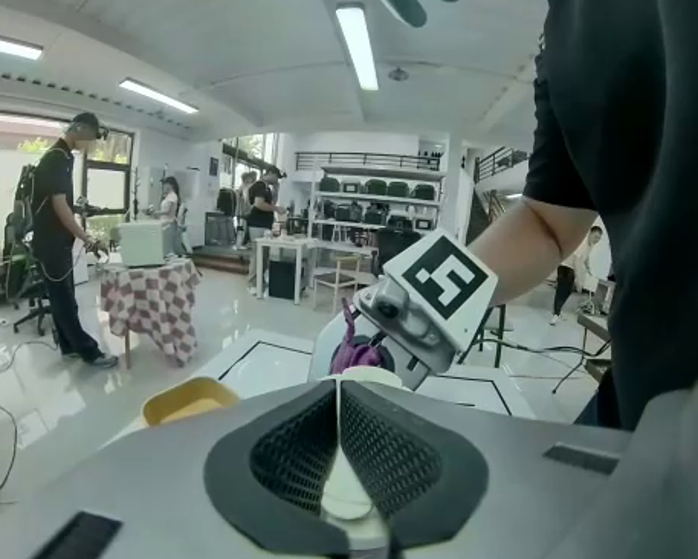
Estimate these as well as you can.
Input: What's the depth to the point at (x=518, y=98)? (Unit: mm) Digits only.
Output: 2070
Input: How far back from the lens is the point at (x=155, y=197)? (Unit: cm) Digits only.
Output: 350.1
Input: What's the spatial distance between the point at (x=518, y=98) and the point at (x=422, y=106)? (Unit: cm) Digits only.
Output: 154.7
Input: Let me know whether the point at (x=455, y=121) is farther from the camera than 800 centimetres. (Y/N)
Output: N.
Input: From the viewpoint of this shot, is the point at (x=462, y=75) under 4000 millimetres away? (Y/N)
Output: Y.
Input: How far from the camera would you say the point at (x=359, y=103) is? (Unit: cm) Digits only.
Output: 296.9
